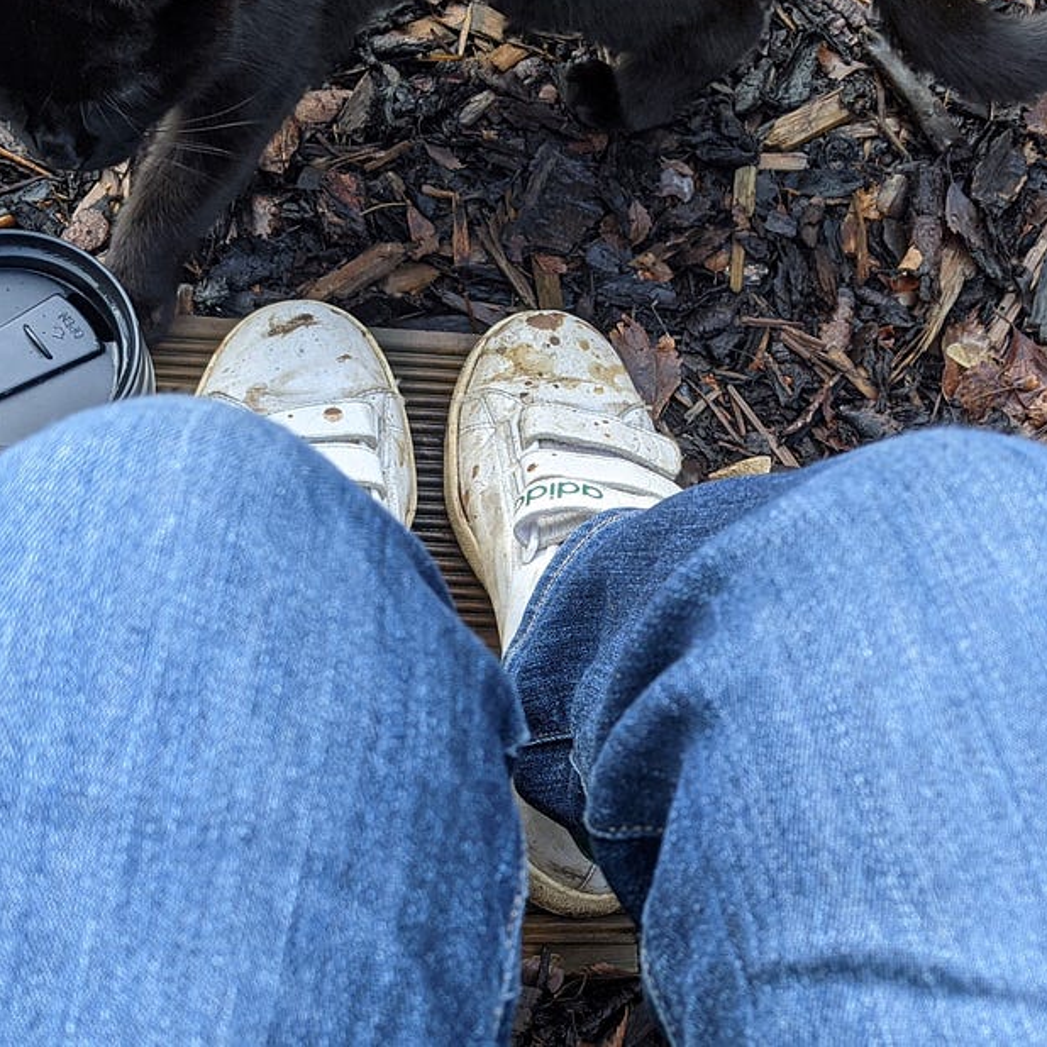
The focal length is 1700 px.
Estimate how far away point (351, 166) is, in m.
0.78
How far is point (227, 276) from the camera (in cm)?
75.7
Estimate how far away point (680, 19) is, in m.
0.73
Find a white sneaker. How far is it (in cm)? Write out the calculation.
Position in the image: (541, 488)
Edges: (541, 312), (551, 910)
Apparent span = √((551 − 541)² + (910 − 312)²) = 598 px
Real span ≈ 24.7 cm
Depth = focal length × real span / apparent span = 1700 × 24.7 / 598 = 70.2 cm
